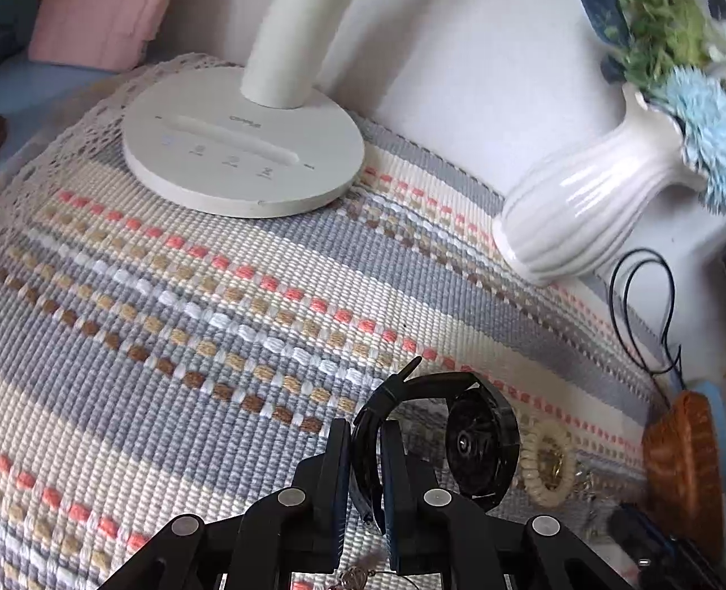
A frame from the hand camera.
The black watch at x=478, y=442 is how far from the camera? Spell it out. Twelve centimetres
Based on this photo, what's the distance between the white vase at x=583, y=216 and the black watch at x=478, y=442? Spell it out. Sixteen centimetres
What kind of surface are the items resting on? They are on a woven, striped cloth with a lace edge.
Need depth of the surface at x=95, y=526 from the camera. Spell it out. Seven centimetres
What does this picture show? It shows a black gripper at a black watch-like object on a striped cloth, with a white lamp base and a vase of flowers behind it.
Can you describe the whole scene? A black gripper reaches over a striped woven cloth toward a black watch-like object, with a beige coiled band beside it. A white lamp base with touch controls and a ribbed white vase of artificial-looking flowers are near the wall. A brown basket-like item and a loop of black cord are on the right, and something pink is in the upper left corner.
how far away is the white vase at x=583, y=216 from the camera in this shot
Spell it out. Nineteen centimetres
